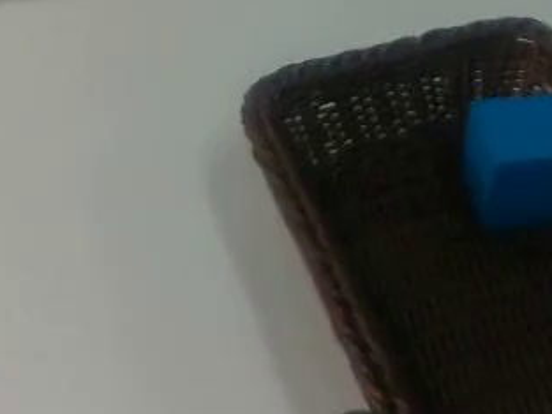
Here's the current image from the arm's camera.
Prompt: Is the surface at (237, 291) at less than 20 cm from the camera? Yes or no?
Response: no

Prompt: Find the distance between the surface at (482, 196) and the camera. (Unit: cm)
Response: 55.7

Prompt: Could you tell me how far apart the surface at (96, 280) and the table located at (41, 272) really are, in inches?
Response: 1.2

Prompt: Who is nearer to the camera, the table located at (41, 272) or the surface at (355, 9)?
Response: table located at (41, 272)

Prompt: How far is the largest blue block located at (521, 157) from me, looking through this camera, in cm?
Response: 53.3

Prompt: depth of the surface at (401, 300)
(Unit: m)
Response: 0.544

